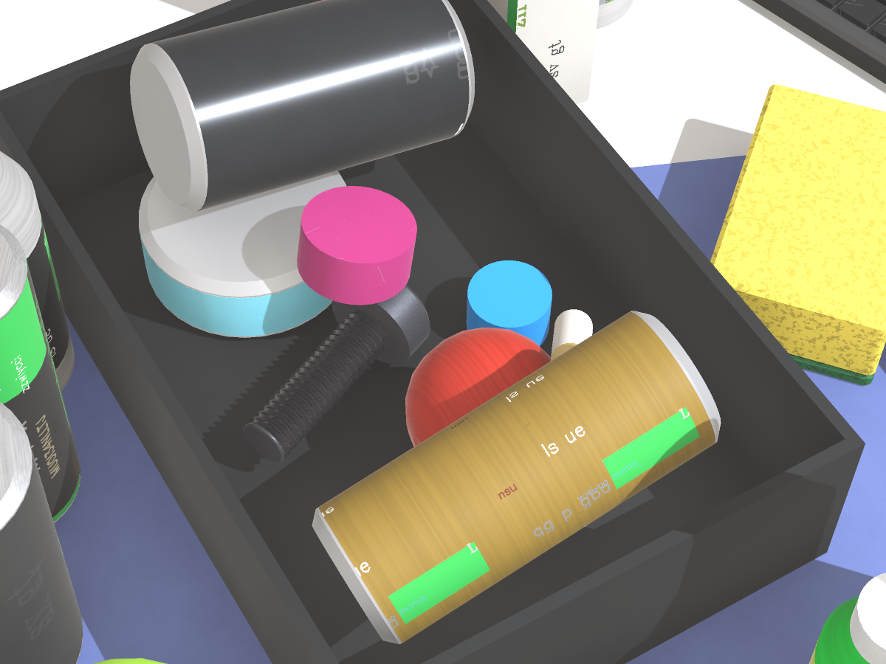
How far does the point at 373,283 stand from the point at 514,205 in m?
0.11

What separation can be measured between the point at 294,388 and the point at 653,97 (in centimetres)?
23.6

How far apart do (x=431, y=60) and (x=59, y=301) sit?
0.558 ft

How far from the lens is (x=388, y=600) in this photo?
61.2cm

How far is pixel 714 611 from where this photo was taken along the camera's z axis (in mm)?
694

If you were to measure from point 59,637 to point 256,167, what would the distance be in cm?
18.8

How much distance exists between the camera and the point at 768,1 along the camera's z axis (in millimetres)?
875

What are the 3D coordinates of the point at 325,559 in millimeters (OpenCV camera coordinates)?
(-43, 84, 705)

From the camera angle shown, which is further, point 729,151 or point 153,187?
point 729,151

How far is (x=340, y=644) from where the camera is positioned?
68.4 cm

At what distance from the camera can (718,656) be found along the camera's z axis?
0.69 metres

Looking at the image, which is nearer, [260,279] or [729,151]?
[260,279]

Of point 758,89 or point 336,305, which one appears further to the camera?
point 758,89

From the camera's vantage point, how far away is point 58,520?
717mm

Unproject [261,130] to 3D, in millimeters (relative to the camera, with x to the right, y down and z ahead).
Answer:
(-67, -75, 710)

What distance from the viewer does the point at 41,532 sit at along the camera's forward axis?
61.0cm

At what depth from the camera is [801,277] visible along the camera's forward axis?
739 millimetres
